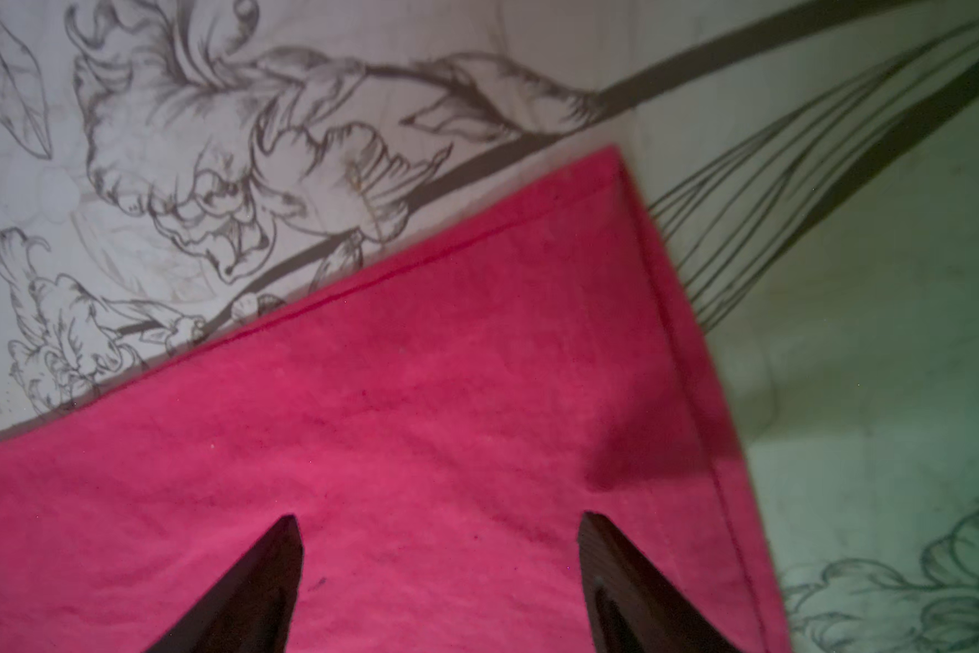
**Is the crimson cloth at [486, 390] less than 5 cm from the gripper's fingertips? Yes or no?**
Yes

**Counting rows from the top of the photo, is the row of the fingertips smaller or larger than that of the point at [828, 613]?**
Smaller

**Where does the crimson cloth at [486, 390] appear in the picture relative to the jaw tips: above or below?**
Above

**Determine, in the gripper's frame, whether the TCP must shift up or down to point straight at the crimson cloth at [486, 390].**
Up

